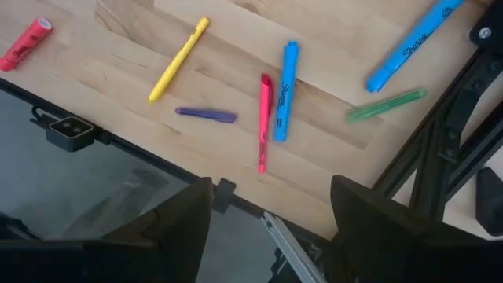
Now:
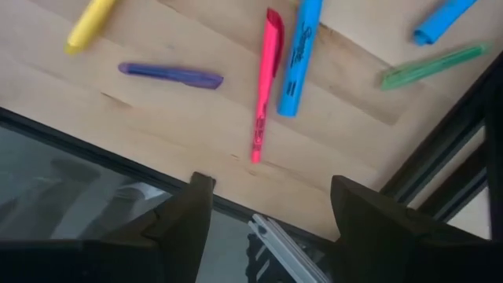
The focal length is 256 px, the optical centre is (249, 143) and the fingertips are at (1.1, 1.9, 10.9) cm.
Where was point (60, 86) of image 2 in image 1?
[143, 122]
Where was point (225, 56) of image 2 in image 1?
[238, 102]
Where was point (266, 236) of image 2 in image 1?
[271, 229]
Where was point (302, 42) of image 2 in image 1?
[283, 93]
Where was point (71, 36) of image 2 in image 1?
[150, 94]
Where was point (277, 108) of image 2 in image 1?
[273, 135]
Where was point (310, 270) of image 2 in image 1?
[307, 266]
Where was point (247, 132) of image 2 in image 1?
[255, 152]
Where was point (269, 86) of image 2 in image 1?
[266, 121]
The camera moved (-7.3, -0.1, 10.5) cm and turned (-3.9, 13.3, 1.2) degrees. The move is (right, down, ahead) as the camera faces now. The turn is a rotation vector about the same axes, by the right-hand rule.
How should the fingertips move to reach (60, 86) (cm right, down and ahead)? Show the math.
Same point in image 1: (143, 122)
Lens distortion: small
Without the rotation = (143, 122) rotated by (3.9, -13.3, -1.2) degrees = (62, 103)
Parallax in y = 103 - 86 = 17 px
Pixels from centre = 103 - 143 = -40 px
Depth = (focal length * move down - pixels from centre * move ahead) / parallax = (256 * (-0.1) - (-40) * 10.5) / 17 = (-25.6 - (-420)) / 17 = 394.4 / 17 = 23.2 cm
Right of the camera ≈ -17.4 cm
Down from the camera ≈ -5.2 cm
Offset = (right, down, depth) - fingertips = (-17.4, -5.2, 23.2) - (1.1, 1.9, 10.9) = (-18.5, -7.1, 12.3) cm
Between the fingers? no
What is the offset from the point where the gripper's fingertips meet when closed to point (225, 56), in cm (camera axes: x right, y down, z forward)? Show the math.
Same point in image 1: (238, 102)
Lens distortion: small
Without the rotation = (238, 102) rotated by (3.9, -13.3, -1.2) degrees = (175, 83)
Parallax in x = 175 - 225 = -50 px
Pixels from centre = 175 - 249 = -74 px
Depth = (focal length * move right - pixels from centre * move ahead) / parallax = (256 * (-7.3) - (-74) * 10.5) / (-50) = (-1868.8 - (-777)) / (-50) = -1091.8 / (-50) = 21.8 cm
Right of the camera = (x - centre x) * depth / focal length = (225 - 249) * 21.8 / 256 = -2.0 cm
Down from the camera = (y - centre y) * depth / focal length = (56 - 143) * 21.8 / 256 = -7.4 cm
Offset = (right, down, depth) - fingertips = (-2.0, -7.4, 21.8) - (1.1, 1.9, 10.9) = (-3.1, -9.3, 10.9) cm
Between the fingers? no
